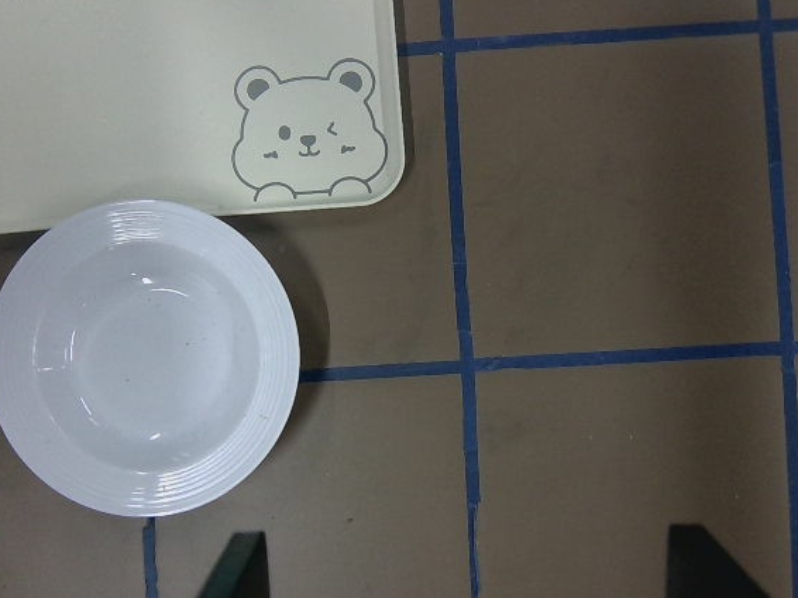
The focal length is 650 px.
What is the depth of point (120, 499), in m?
0.46
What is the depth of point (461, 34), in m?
0.49
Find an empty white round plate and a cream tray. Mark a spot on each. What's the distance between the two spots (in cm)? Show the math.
Empty white round plate: pixel (141, 356), depth ≈ 48.5 cm
Cream tray: pixel (131, 95), depth ≈ 49.0 cm
Offset in the image plane ≈ 19.6 cm
Depth offset = 49.0 - 48.5 = 0.5 cm
Total distance = √(offset in the image plane² + depth offset²) = √(19.6² + 0.5²) = 19.6 cm
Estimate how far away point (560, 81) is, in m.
0.49
